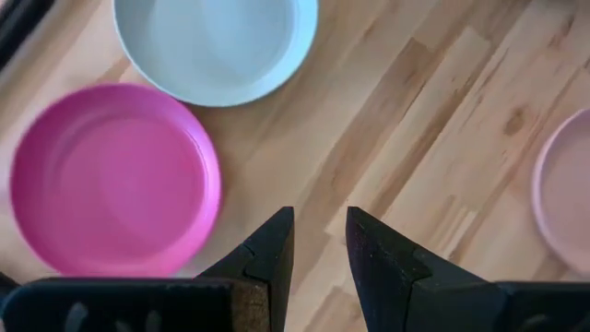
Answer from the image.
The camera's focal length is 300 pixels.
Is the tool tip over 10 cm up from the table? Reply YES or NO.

YES.

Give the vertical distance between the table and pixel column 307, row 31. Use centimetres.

2.3 cm.

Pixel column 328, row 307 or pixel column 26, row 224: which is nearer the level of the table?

Pixel column 328, row 307.

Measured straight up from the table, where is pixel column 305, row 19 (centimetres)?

1.9 cm.

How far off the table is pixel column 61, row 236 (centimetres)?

1.6 cm.

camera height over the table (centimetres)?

31.9 cm.

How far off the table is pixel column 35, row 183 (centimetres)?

1.6 cm.

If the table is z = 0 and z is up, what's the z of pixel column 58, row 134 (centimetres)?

1.5 cm.

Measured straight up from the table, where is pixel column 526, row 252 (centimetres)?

0.0 cm.

